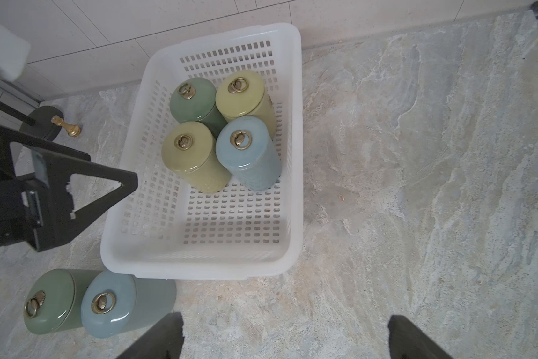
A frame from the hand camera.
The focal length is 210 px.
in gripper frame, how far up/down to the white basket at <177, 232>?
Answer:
134mm down
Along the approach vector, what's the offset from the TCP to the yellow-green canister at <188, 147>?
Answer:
242mm
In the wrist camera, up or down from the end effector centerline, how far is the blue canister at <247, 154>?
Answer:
9mm up
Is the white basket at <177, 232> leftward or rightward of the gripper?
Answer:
left
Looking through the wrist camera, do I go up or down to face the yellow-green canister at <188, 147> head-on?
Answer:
up
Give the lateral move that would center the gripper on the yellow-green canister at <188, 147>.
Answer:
140mm to the left
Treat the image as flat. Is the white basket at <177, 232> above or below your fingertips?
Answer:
above
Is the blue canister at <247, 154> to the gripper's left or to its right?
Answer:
left
